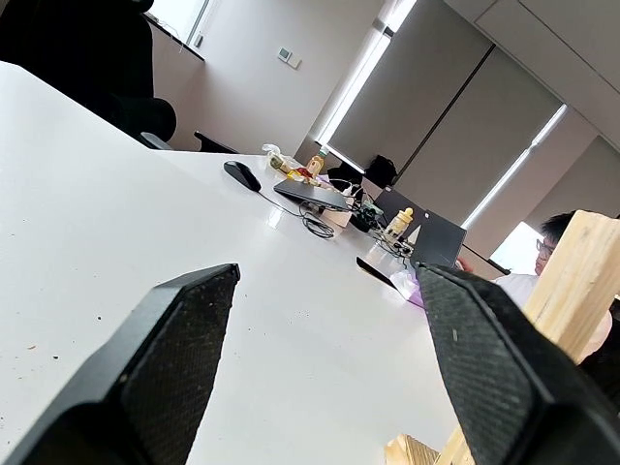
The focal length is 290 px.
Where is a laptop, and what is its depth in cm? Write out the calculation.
Location: (294, 189)
Opposite edges: (276, 185), (347, 204)
Apparent size = √((347 - 276)² + (204 - 185)²) = 73 px
True size ≈ 23.6 cm
Distance from the camera = focal length · true size / apparent size = 290 · 23.6 / 73 = 93.8 cm
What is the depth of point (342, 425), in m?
0.246
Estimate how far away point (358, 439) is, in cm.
24.5
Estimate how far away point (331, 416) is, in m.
0.249
